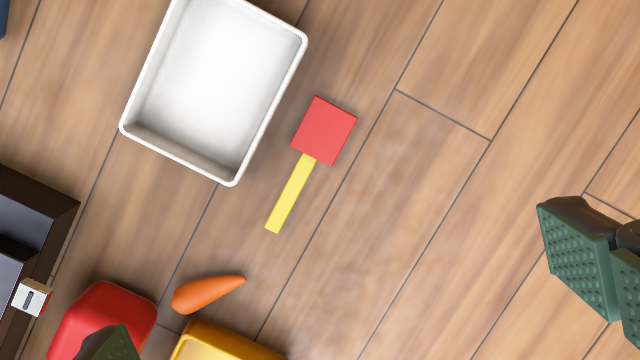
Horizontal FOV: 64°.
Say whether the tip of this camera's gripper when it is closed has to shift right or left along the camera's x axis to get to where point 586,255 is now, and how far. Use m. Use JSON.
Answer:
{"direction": "right", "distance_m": 0.064}

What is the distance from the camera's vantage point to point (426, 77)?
535mm

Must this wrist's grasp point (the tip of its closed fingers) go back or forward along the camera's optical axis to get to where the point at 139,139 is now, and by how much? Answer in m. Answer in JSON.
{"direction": "forward", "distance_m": 0.338}

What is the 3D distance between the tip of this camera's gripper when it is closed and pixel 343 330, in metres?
0.460

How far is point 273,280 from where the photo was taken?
0.591 metres

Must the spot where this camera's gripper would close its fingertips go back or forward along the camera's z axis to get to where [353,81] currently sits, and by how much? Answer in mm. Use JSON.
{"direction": "forward", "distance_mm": 368}

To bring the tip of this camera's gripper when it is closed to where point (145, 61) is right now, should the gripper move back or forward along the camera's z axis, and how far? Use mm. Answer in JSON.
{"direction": "forward", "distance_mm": 321}

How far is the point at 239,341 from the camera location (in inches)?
23.30

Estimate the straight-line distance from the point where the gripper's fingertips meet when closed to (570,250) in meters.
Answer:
0.072

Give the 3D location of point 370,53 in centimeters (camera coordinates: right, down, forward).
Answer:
(5.2, -13.1, 52.9)

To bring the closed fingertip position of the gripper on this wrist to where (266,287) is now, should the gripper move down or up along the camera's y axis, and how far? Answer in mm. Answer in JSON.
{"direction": "down", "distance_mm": 86}

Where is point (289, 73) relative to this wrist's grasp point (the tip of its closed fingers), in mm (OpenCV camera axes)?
(-34, -141, 322)

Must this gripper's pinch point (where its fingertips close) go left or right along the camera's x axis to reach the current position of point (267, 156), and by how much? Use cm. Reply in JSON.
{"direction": "left", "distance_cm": 6.2}

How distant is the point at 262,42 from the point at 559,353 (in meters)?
0.498

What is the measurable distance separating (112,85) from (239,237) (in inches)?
8.34

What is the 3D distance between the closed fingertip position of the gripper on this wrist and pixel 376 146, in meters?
0.396

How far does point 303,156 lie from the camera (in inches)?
21.64

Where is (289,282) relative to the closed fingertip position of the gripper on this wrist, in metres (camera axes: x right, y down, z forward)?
(-0.040, 0.080, 0.423)

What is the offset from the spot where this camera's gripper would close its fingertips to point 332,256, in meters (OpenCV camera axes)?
(0.010, 0.049, 0.415)

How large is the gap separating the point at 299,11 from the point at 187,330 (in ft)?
1.194
